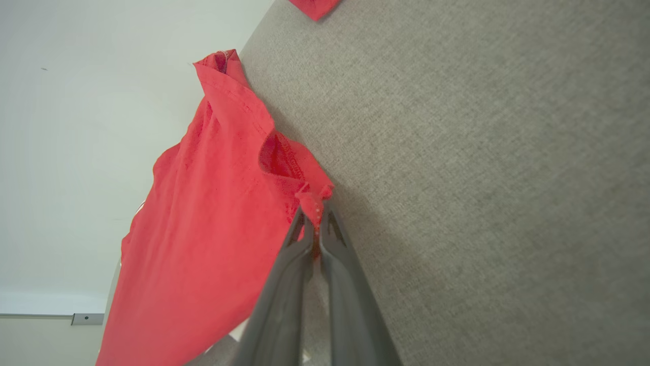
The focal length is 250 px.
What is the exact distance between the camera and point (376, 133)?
12.9 cm

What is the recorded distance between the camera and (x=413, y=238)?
4.21 inches

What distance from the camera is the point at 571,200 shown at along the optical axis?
0.253ft

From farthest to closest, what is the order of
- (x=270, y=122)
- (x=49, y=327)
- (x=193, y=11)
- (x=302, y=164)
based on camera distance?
(x=49, y=327), (x=193, y=11), (x=270, y=122), (x=302, y=164)

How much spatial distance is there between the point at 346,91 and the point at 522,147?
0.318 feet

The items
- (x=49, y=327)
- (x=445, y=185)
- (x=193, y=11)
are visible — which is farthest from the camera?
(x=49, y=327)

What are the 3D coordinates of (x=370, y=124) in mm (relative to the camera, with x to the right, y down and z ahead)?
(25, -42, 133)

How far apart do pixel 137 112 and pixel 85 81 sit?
10.2 centimetres

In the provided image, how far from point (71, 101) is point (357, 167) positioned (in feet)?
2.228

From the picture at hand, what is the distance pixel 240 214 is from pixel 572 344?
0.580 ft

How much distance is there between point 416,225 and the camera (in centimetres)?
10.7

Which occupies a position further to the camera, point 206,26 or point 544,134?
point 206,26

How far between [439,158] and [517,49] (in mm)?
51

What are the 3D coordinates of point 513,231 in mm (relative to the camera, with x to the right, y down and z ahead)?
(66, 10, 86)

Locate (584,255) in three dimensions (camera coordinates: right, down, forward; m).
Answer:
(0.080, 0.016, 0.073)

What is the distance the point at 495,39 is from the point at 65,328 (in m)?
1.510

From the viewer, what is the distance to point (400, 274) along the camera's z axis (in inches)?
4.22

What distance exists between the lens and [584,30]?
0.081 metres

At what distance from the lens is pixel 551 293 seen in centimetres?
7.6

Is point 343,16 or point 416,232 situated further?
point 343,16

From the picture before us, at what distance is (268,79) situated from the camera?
0.226 meters

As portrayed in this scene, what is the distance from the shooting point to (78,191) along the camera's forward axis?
635 millimetres

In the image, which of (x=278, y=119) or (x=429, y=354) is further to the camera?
(x=278, y=119)
